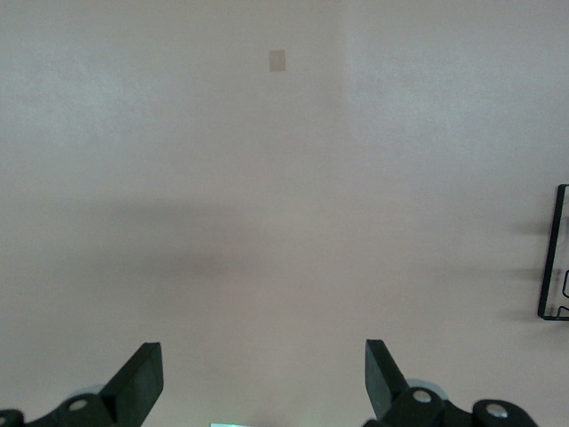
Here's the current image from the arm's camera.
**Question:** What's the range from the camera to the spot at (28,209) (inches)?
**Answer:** Close to 22.2 inches.

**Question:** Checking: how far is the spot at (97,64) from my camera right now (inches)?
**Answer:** I'd say 20.3 inches.

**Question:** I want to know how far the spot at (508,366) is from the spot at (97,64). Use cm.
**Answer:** It's about 83.9 centimetres.

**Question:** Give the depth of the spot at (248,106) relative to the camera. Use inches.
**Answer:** 20.6 inches from the camera.

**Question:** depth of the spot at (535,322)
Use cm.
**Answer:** That's 57.9 centimetres.

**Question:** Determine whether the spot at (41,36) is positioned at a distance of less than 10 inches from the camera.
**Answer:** no

